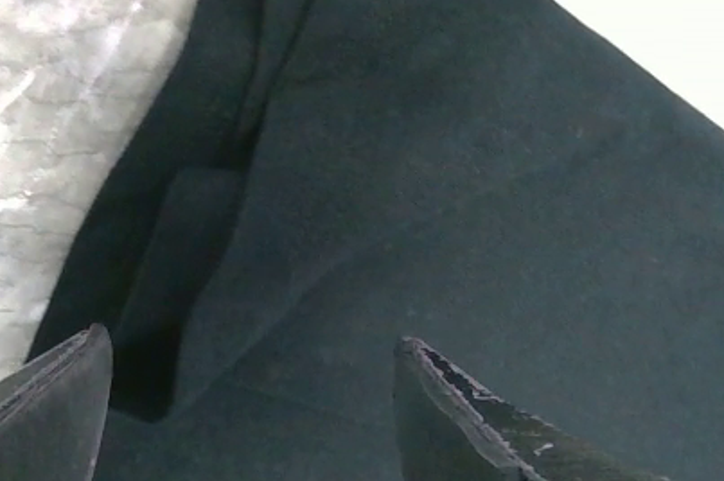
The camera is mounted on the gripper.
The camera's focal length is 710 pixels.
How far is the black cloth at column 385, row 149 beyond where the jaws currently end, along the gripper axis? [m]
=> around 0.053 m
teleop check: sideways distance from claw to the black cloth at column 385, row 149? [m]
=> 0.032 m right
